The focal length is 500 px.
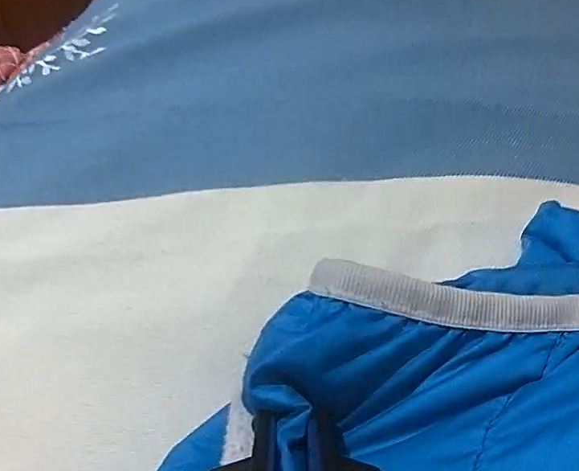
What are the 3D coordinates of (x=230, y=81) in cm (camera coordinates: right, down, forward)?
(-3.1, -8.1, 25.1)

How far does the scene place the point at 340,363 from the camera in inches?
4.62

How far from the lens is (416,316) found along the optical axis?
4.95 inches

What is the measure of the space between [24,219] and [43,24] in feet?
6.119

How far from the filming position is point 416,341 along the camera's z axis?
12.3cm

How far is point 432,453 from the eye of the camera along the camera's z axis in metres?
0.113

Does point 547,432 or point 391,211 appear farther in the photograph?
point 391,211

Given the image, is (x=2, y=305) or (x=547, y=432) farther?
(x=2, y=305)

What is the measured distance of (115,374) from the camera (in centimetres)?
15.0

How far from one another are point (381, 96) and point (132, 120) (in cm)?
12.3

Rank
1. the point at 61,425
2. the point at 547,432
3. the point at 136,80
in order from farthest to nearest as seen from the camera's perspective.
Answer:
the point at 136,80
the point at 61,425
the point at 547,432

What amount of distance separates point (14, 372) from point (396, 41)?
10.17 inches

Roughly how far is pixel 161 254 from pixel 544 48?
0.874 feet

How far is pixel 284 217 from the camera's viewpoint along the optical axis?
188mm

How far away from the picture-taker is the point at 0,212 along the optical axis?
0.669 feet

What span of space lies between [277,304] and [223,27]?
206 millimetres

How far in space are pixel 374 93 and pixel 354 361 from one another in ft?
0.521

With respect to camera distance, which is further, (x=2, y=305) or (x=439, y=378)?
(x=2, y=305)

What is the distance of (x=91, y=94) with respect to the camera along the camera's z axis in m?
0.256

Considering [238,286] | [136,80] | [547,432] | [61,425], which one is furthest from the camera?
[136,80]

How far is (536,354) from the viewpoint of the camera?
124 millimetres

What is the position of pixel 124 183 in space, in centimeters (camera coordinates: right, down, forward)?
(-7.1, -2.4, 20.7)

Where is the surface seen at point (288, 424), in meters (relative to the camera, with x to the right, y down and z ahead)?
(0.000, 0.042, 0.105)
